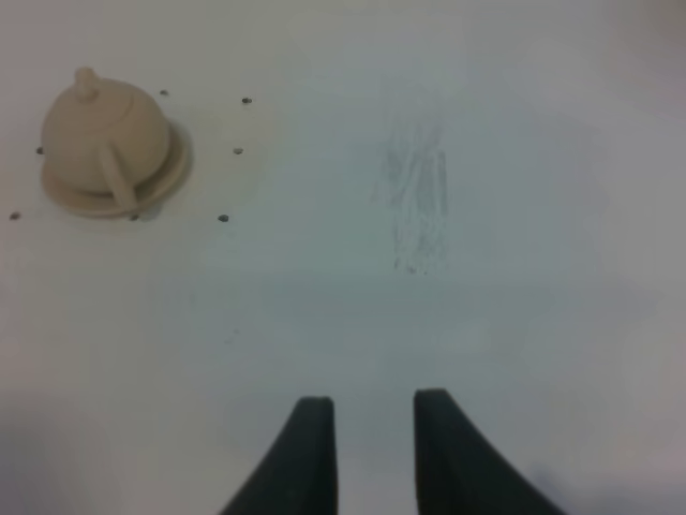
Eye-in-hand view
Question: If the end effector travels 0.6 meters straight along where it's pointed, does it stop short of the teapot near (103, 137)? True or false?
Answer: false

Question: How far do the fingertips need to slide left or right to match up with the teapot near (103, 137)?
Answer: 156 millimeters left

